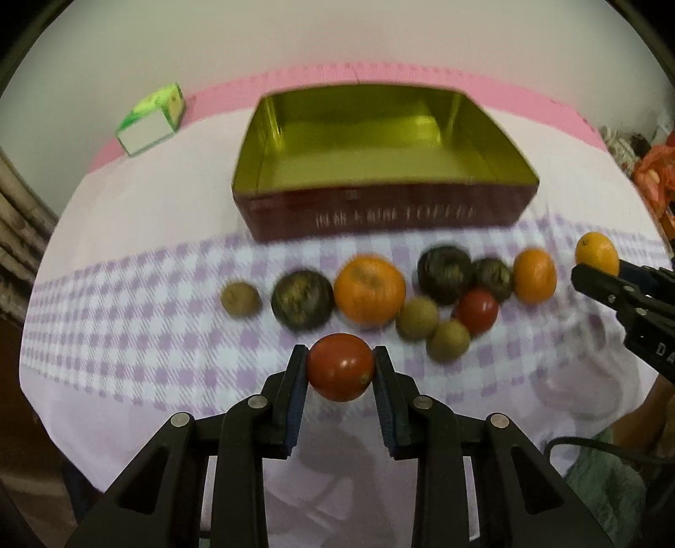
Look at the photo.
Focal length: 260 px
### After rotating the frame by 180°, which direction from the red tomato near (341, 364), right or left, would you look to find the orange near (535, 278)?
left

### Panning a tight window horizontally from the orange near (535, 278) toward the red tomato near (341, 364): is that a pan to the left or right?
left

### With a dark bar growing down from the image's top, would the orange near (535, 278) stay uncovered longer than the red tomato near (341, 364)?
no

